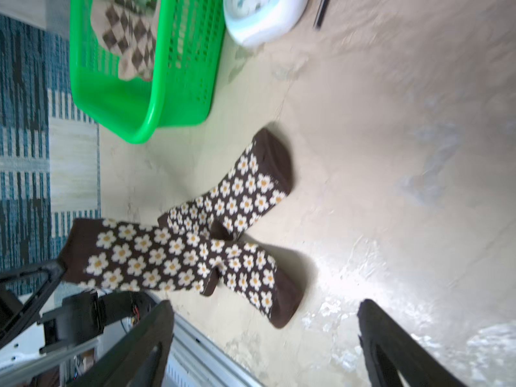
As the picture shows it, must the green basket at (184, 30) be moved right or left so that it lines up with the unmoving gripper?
right
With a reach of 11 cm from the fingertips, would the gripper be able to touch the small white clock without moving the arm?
no
